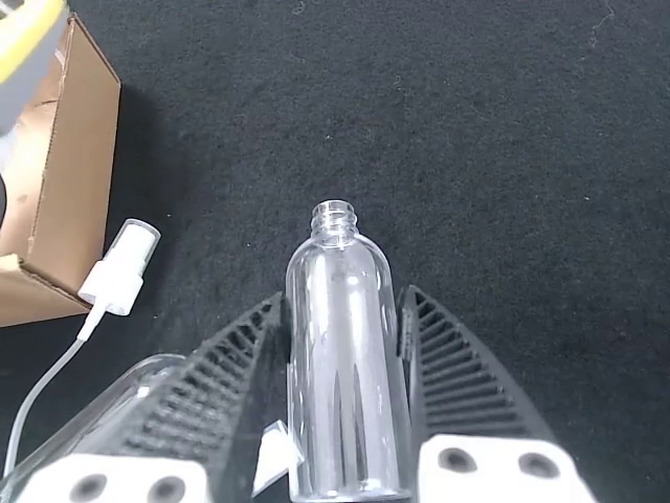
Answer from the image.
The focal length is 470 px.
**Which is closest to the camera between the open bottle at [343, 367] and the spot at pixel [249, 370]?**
the spot at pixel [249, 370]

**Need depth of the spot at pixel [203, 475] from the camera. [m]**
0.08 m

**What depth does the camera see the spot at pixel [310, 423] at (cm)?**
13 cm

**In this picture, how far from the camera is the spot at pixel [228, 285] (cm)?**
22 cm

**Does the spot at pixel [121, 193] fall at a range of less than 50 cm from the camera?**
yes

